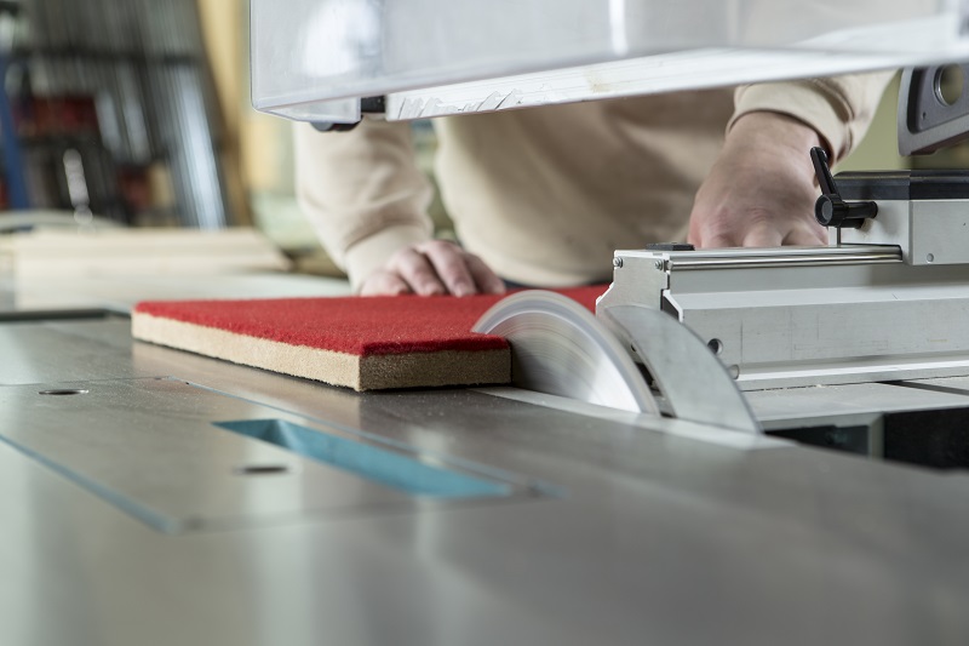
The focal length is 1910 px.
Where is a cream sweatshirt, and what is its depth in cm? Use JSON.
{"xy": [552, 176], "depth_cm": 176.1}
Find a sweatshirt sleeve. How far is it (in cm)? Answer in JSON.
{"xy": [362, 193], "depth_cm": 166.6}
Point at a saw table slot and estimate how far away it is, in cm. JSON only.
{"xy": [368, 461], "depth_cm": 83.0}
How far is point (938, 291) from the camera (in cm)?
99.4
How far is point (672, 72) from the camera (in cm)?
90.3
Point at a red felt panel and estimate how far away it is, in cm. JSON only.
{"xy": [356, 321], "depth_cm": 108.9}
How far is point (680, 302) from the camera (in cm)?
93.5
